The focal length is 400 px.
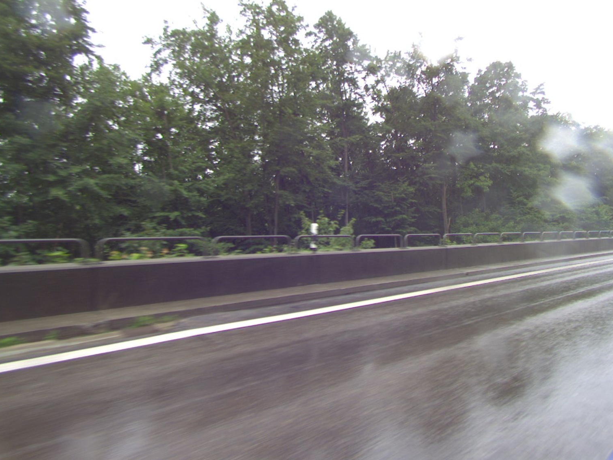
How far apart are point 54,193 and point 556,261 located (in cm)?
1989

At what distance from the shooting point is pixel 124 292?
22.2ft

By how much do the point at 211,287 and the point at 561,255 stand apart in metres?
16.4

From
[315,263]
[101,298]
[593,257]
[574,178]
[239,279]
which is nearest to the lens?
[101,298]

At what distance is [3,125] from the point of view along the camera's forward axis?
15659 millimetres

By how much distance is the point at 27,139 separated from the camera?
15802 millimetres

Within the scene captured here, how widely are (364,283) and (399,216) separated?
22.2 m

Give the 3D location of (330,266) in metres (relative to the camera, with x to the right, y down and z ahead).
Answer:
(0.57, 0.82, 9.63)

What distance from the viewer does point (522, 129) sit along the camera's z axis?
3874cm

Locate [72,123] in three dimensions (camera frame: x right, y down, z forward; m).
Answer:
(-11.01, -4.85, 19.45)

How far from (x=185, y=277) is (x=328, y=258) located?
3.47 metres

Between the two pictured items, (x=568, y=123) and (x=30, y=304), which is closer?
(x=30, y=304)

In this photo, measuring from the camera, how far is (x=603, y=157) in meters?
55.1

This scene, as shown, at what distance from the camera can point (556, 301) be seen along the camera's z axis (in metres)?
7.87

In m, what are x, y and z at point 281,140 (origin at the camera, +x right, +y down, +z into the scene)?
(-1.32, -4.61, 21.71)

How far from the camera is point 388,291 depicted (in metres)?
9.21

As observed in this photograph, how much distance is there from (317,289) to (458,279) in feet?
15.7

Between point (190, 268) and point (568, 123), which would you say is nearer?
point (190, 268)

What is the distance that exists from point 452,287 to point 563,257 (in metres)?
10.5

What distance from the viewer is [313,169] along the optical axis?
923 inches

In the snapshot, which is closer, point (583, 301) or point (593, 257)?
point (583, 301)

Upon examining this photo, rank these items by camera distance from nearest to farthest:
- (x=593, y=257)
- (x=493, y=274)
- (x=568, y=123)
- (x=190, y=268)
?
1. (x=190, y=268)
2. (x=493, y=274)
3. (x=593, y=257)
4. (x=568, y=123)

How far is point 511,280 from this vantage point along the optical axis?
1095cm
